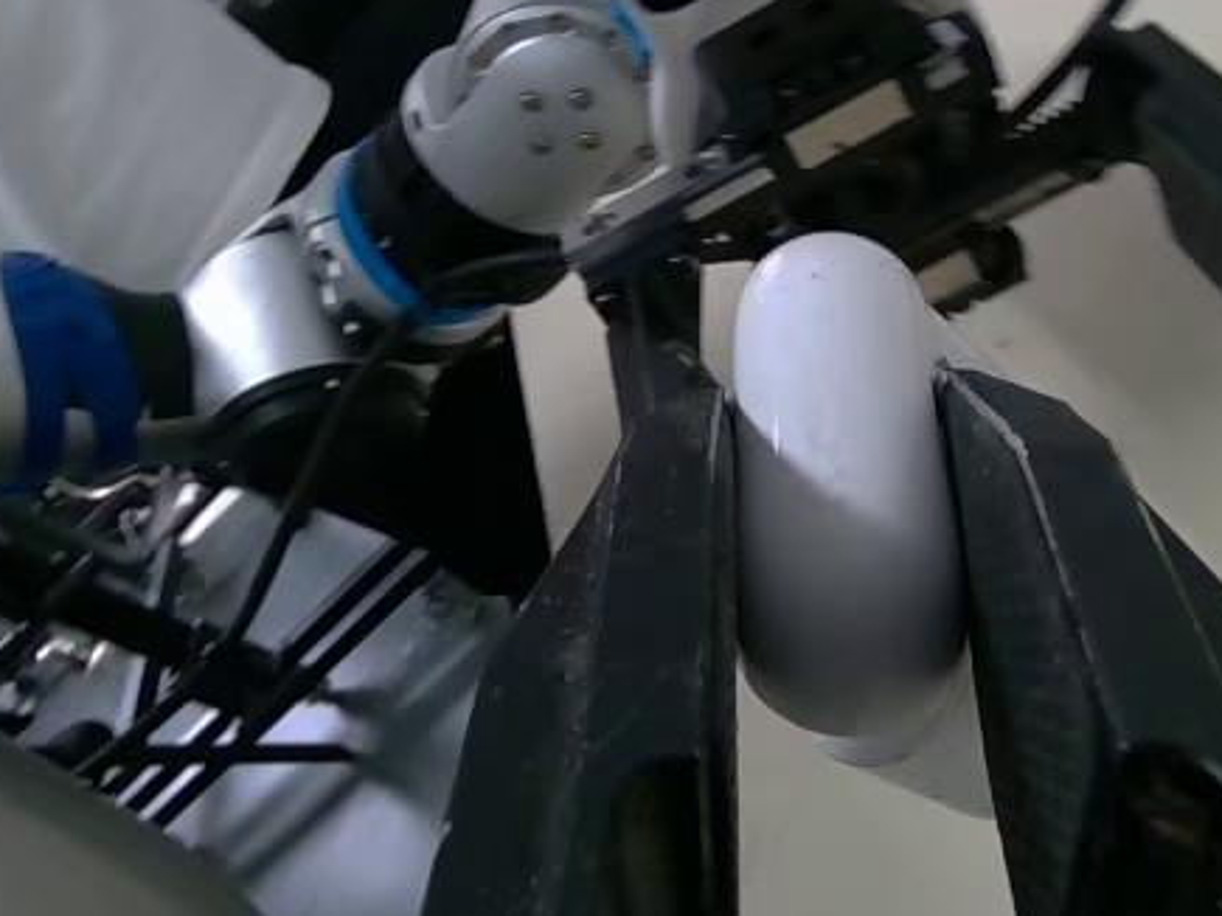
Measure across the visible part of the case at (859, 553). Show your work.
Physical size ≈ 4.6 cm
Edges: (854, 236), (864, 767)
Apparent size = √((864 − 854)² + (767 − 236)²) = 531 px
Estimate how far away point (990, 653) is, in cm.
7.6
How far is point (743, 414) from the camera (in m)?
0.090
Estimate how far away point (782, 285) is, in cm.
9.7
